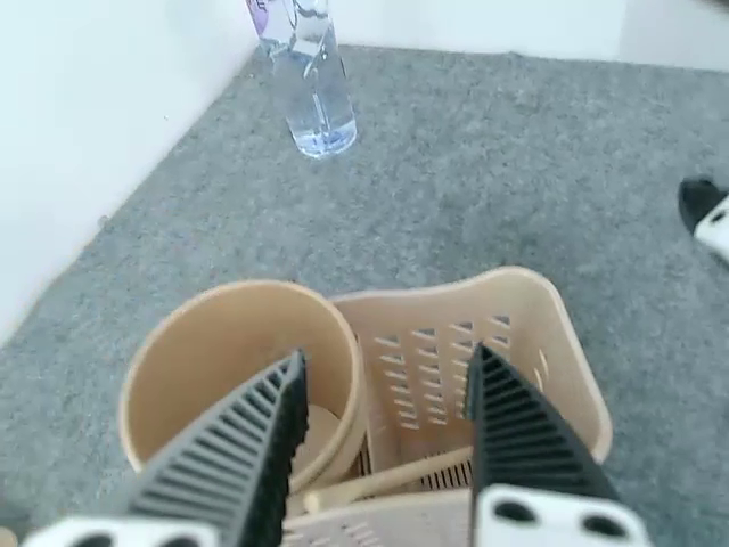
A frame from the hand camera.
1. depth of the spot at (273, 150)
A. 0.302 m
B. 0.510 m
B
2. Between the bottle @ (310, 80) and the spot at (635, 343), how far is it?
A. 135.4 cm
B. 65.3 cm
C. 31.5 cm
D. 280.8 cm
C
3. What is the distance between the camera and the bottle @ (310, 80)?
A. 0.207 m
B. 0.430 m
B
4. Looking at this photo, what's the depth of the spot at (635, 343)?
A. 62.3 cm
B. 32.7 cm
B
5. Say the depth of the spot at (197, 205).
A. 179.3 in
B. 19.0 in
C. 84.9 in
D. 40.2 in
B
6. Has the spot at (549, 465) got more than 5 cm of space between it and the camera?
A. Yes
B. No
A
